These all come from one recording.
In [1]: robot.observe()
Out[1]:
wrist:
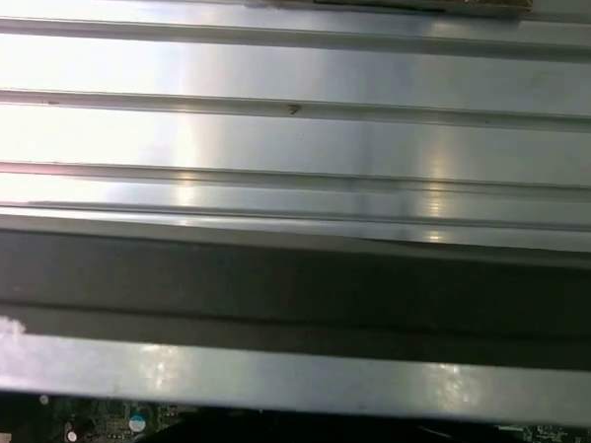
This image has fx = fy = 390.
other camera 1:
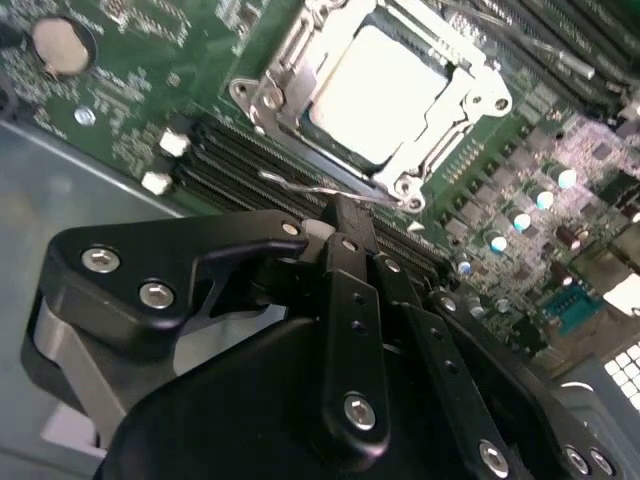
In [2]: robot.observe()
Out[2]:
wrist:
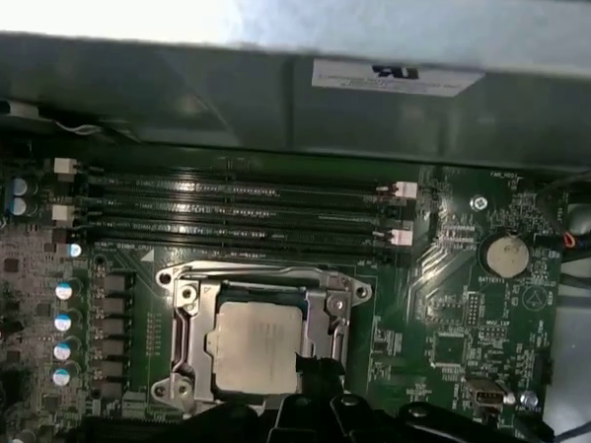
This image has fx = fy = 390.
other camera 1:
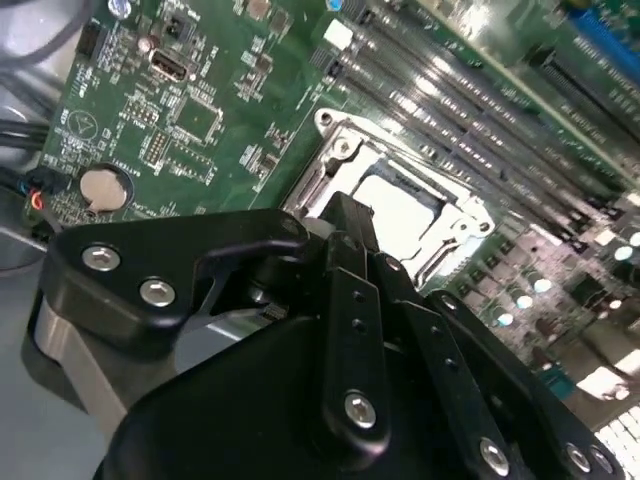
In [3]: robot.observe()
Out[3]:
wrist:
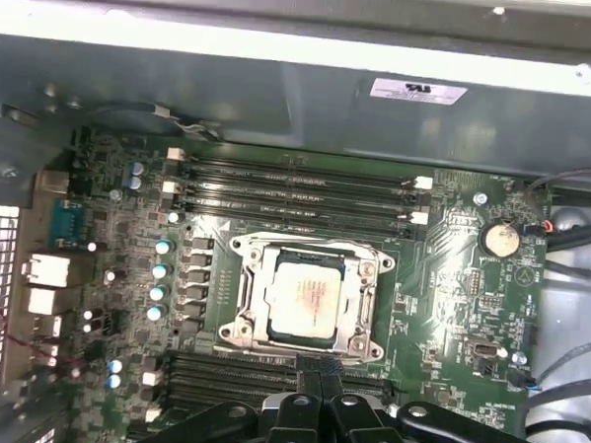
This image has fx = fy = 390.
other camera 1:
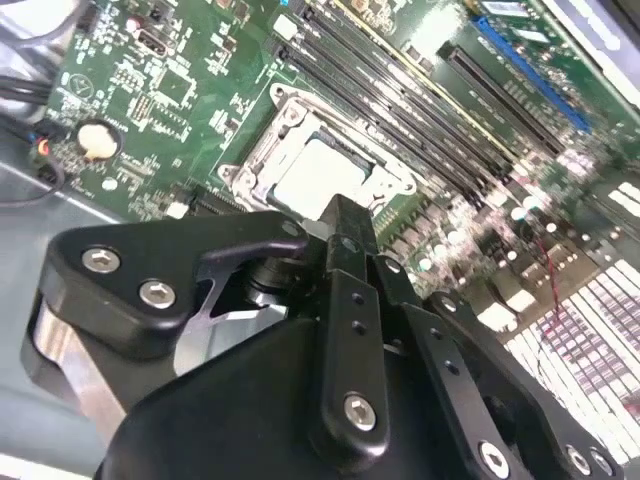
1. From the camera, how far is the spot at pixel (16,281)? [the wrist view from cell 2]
Approximately 18.8 cm
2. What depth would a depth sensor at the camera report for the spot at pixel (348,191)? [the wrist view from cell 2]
Approximately 18.4 cm
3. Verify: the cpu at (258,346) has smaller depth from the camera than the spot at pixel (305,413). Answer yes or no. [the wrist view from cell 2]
No
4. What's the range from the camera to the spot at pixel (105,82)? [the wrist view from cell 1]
Approximately 22.0 cm
